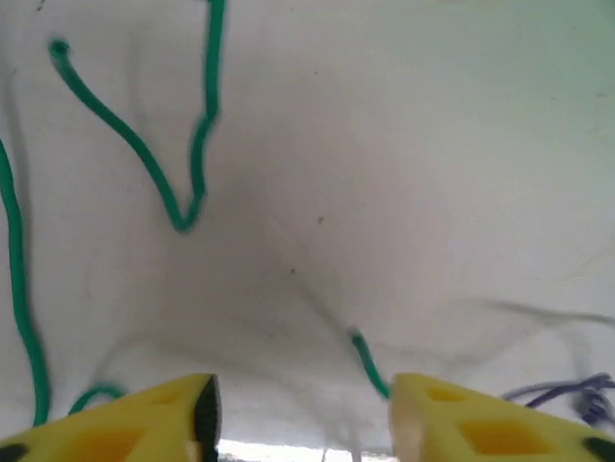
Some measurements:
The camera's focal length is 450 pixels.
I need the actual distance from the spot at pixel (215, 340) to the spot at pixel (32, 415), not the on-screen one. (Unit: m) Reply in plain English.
The spot at pixel (32, 415) lies at a distance from the spot at pixel (215, 340) of about 0.05 m.

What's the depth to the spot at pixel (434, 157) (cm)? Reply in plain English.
The spot at pixel (434, 157) lies at roughly 13 cm from the camera.

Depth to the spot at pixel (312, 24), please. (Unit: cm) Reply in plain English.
The camera is separated from the spot at pixel (312, 24) by 12 cm.

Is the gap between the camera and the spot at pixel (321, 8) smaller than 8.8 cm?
No

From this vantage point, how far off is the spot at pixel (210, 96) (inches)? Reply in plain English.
Measured from the camera, the spot at pixel (210, 96) is 5 in away.

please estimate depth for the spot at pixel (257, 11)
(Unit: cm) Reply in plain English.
The range from the camera to the spot at pixel (257, 11) is 12 cm.

